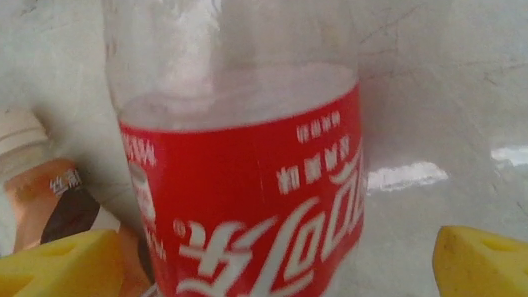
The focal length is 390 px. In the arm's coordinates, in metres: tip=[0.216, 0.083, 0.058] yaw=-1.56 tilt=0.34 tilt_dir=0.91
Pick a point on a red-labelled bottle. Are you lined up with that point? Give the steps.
Red-labelled bottle: at (245, 209)
Spot straight below the gripper: (276, 248)
Error right in the picture ≈ -0.002 m
Error up in the picture ≈ 0.018 m
Picture right, in the arm's axes = (cos(yaw), sin(yaw)) = (cos(-1.56), sin(-1.56)) = (0.011, -1.000)
Picture up, in the arm's axes = (-sin(yaw), cos(yaw)) = (1.000, 0.011)
Move = error right · picture right + error up · picture up = -0.002 · (0.011, -1.000) + 0.018 · (1.000, 0.011) = (0.018, 0.002) m
New position = tip + move = (0.216, 0.083) + (0.018, 0.002) = (0.234, 0.085) m
Length of the move = √(0.018² + 0.002²) = 0.018 m
Lined up (within 0.02 m)? 0.018 < 0.02, so yes
